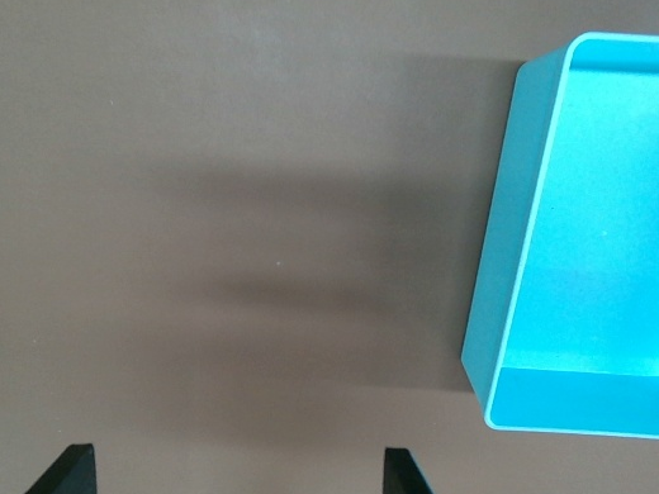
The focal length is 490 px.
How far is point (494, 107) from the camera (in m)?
0.443
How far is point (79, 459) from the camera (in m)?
0.138
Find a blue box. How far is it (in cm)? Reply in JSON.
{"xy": [573, 331], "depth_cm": 50.7}
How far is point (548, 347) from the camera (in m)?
0.514
